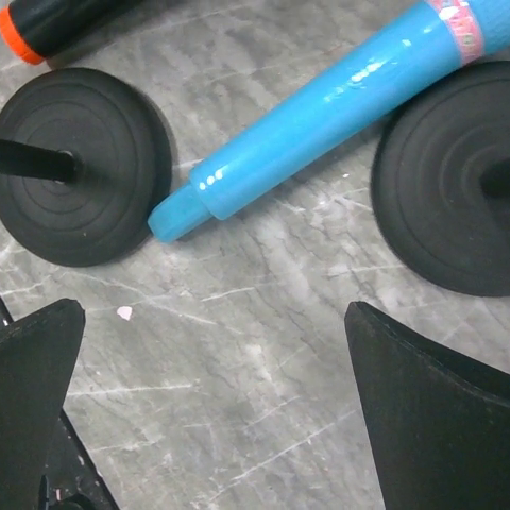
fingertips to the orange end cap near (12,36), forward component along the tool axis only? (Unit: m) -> 0.167 m.
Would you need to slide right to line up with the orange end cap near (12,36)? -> No.
